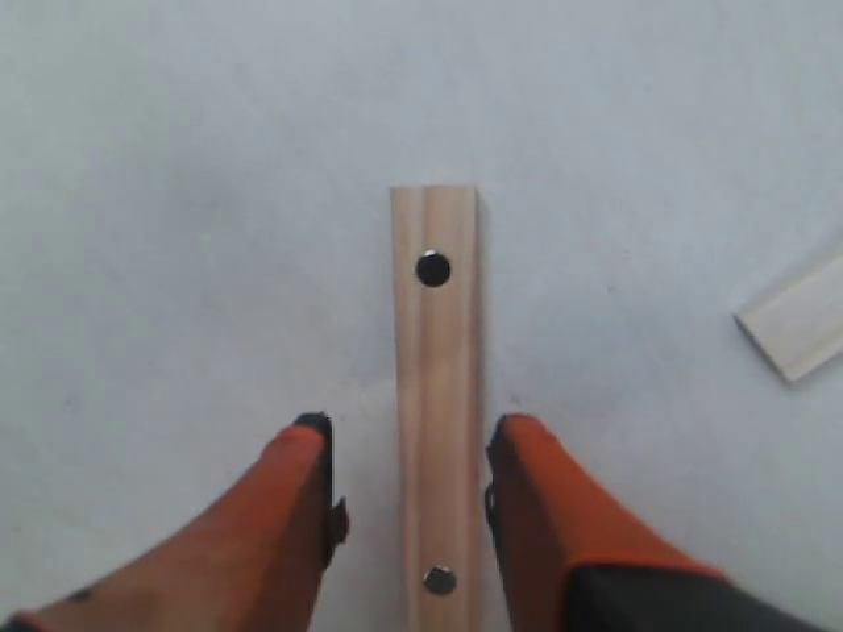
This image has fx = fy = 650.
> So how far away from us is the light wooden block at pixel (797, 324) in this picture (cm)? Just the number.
14.6
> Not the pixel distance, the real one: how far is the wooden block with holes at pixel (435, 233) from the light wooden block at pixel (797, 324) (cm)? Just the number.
8.4
